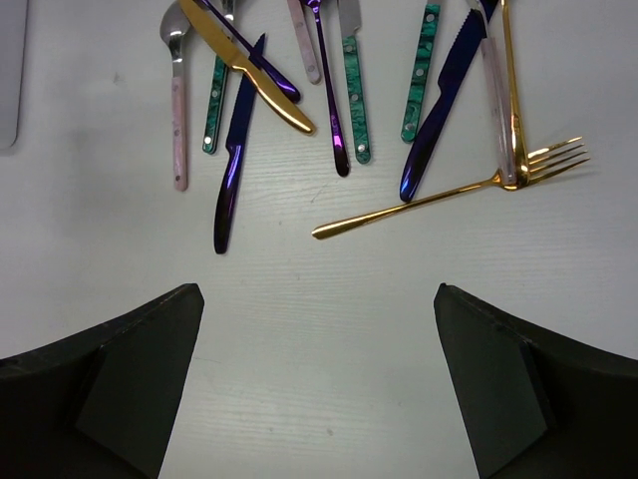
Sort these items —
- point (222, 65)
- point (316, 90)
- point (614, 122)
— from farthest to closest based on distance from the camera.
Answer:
point (222, 65), point (316, 90), point (614, 122)

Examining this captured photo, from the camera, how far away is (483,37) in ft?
1.014

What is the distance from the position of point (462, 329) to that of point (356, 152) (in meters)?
0.234

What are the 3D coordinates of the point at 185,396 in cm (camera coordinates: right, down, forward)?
(-12.2, 14.9, 36.7)

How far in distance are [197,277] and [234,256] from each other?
0.044 m

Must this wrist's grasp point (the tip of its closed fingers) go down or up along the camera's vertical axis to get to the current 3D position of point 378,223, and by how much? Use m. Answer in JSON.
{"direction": "up", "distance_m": 0.033}

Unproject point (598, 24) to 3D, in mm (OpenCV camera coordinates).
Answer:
(210, -158, 288)

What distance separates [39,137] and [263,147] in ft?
0.971

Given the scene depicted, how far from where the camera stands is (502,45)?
30.7cm

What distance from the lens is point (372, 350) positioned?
12.52 inches

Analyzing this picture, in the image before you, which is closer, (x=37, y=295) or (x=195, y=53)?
(x=195, y=53)

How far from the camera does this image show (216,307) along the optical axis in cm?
36.5

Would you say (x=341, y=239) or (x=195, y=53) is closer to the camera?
(x=341, y=239)

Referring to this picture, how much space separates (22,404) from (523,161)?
32.1 cm

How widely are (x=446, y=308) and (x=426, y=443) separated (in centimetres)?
21.6

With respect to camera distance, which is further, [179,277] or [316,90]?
[179,277]

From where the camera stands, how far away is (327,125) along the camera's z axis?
347 mm

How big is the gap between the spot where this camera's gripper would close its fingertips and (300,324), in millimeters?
197

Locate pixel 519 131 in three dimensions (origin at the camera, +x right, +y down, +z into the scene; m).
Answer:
(0.156, -0.081, 0.297)

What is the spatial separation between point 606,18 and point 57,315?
22.53 inches

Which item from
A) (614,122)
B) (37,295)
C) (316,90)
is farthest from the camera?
(37,295)

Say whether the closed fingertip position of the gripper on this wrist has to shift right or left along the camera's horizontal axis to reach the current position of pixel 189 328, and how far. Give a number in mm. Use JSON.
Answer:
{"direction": "left", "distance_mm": 44}

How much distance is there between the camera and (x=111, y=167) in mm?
420

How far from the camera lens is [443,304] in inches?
5.46

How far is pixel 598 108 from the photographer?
0.283 meters

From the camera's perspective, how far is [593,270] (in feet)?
0.903

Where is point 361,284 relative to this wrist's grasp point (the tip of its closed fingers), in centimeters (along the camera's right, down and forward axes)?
(3.8, 1.8, 17.7)
